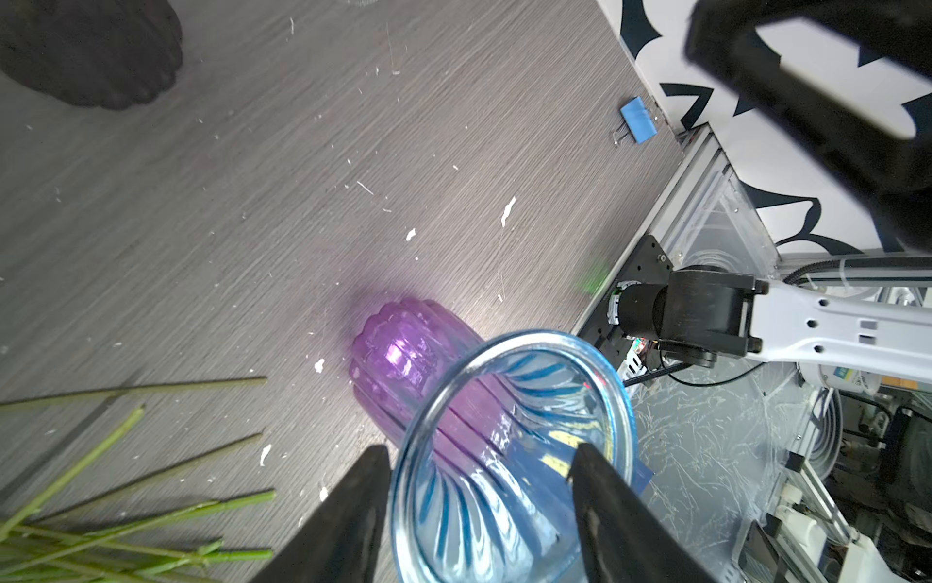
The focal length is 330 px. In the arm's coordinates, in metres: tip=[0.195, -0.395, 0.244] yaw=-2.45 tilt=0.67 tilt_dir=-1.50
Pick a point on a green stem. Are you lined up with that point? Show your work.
Green stem: pixel (141, 391)
Where the gripper would land if it went straight down: (374, 353)
Error right in the picture ≈ -0.163 m
Error up in the picture ≈ -0.015 m
Picture right, in the arm's axes = (cos(yaw), sin(yaw)) = (cos(-2.45), sin(-2.45)) = (-0.770, -0.638)
Picture up, in the arm's axes = (-sin(yaw), cos(yaw)) = (0.638, -0.770)
Move = error right · picture right + error up · picture up = -0.163 · (-0.770, -0.638) + (-0.015) · (0.638, -0.770) = (0.116, 0.116) m
Target = tip + move = (0.195, -0.395) + (0.116, 0.116) = (0.311, -0.279) m
Length of the move = √(0.116² + 0.116²) = 0.164 m
Lined up (within 0.02 m)? 0.164 ≥ 0.02, so no
